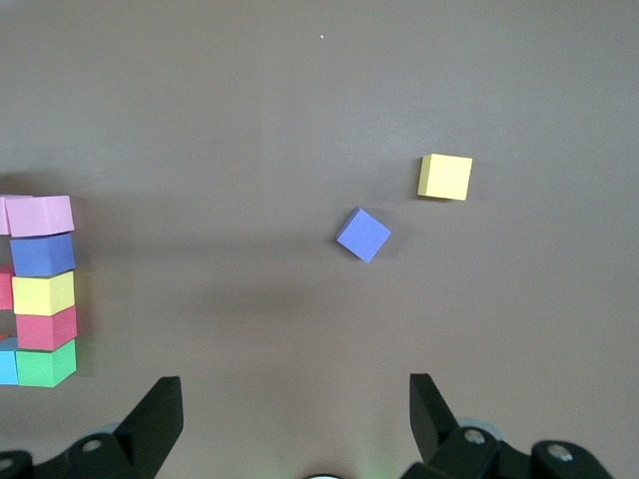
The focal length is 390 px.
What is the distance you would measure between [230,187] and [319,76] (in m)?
0.229

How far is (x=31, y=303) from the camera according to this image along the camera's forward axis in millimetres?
617

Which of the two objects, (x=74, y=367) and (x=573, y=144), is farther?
(x=74, y=367)

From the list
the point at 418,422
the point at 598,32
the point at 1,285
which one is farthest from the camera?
the point at 1,285

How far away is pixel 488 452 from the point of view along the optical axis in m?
0.100

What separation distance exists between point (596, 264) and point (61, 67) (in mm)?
938

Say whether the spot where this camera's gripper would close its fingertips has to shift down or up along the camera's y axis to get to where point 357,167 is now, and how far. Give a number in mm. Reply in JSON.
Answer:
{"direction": "up", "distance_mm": 180}

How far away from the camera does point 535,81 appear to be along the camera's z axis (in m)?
0.598

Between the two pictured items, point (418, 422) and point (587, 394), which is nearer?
point (418, 422)

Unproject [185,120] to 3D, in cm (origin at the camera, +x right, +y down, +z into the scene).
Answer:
(-22.3, -19.7, 62.7)

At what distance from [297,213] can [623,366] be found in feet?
2.049

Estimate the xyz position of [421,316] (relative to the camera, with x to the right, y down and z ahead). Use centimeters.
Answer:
(17.2, 13.1, 66.5)

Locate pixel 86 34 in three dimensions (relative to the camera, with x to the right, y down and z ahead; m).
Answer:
(-0.376, -0.330, 0.610)

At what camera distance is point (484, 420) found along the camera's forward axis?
0.690 m

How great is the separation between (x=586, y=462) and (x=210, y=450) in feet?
2.504

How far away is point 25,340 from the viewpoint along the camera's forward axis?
24.76 inches

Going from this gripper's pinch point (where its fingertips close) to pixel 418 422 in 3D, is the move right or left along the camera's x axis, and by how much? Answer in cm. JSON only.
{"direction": "right", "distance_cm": 4.9}

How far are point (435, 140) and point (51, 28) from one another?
639 mm

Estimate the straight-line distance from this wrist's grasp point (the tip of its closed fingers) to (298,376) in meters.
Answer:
0.558

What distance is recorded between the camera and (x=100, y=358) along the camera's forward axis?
69.9cm

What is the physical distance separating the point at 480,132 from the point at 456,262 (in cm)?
21.5

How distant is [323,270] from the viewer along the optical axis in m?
0.658

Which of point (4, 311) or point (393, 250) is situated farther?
point (4, 311)

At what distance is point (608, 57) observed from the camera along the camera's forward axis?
1.931ft

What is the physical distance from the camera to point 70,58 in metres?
0.617

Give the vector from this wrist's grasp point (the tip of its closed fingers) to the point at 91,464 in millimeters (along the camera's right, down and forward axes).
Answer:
(-47, -3, -67)

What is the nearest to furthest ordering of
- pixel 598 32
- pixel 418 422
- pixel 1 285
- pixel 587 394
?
pixel 418 422, pixel 598 32, pixel 1 285, pixel 587 394
